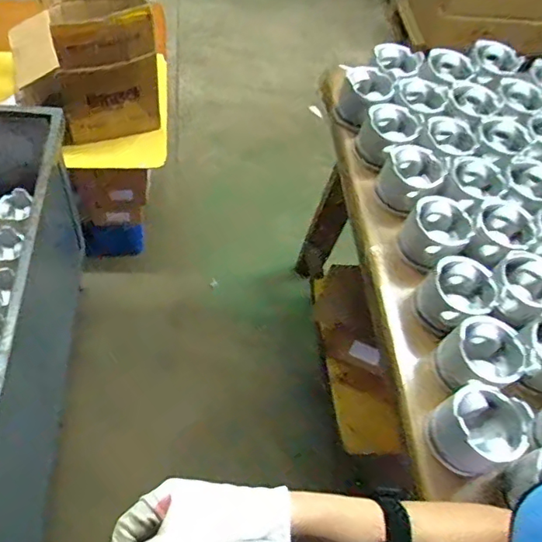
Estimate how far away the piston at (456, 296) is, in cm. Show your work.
Edges: (415, 310), (492, 272)
Actual span ≈ 12.3 cm
Span in the image = √((492 − 415)² + (310 − 272)²) = 86 px
Focal length ≈ 530 px
Distance = focal length × actual span / span in the image = 530 × 12.3 / 86 = 75.8 cm
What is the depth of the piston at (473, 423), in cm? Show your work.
Edges: (426, 429), (531, 429)
Actual span ≈ 13.0 cm
Span in the image = 531 − 426 = 105 px
Distance = focal length × actual span / span in the image = 530 × 13.0 / 105 = 65.6 cm
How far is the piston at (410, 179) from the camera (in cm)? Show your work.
Edges: (425, 148), (394, 212)
Actual span ≈ 11.7 cm
Span in the image = √((425 − 394)² + (212 − 148)²) = 71 px
Distance = focal length × actual span / span in the image = 530 × 11.7 / 71 = 87.3 cm
